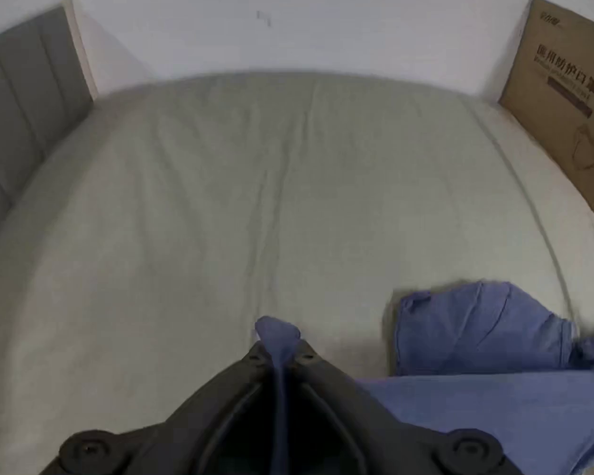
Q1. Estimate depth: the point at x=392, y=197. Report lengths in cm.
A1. 39.7 centimeters.

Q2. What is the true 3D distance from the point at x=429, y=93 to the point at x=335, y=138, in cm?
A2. 48.5 centimeters.

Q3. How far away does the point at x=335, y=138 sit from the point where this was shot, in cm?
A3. 48.7 centimeters.

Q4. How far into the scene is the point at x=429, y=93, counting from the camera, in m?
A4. 0.707 meters.

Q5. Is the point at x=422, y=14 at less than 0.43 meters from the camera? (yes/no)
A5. No.

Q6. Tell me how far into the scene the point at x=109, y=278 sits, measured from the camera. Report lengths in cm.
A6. 28.7 centimeters.

